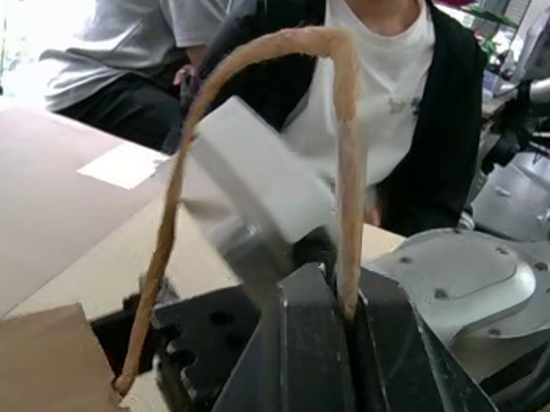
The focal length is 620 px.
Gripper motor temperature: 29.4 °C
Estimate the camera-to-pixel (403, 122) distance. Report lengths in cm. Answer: 101.5
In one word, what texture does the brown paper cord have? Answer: Twisted
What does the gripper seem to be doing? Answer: It seems to be handling a brown bag by its handle.
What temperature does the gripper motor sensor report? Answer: The gripper motor temperature is 29.4 °C.
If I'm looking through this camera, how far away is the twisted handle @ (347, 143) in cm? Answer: 8.1
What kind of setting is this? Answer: It is an indoor space with a table, people sitting nearby and machine parts around.
